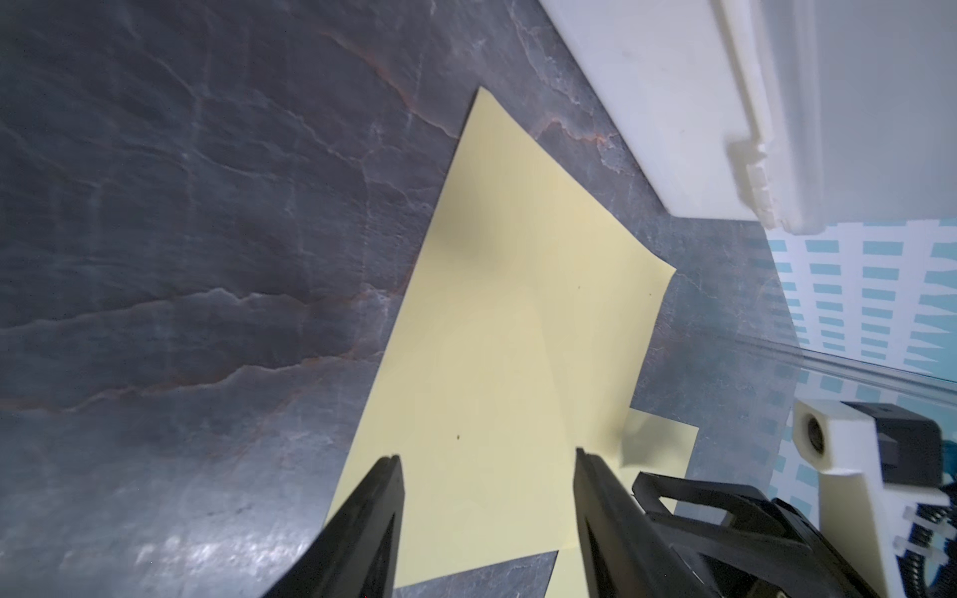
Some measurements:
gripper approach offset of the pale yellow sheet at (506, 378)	6.3 cm
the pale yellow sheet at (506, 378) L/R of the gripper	right
